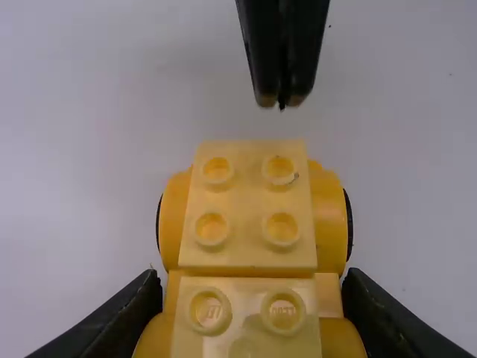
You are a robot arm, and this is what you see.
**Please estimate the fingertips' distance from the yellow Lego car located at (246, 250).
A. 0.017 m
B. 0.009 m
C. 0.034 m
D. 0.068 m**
C

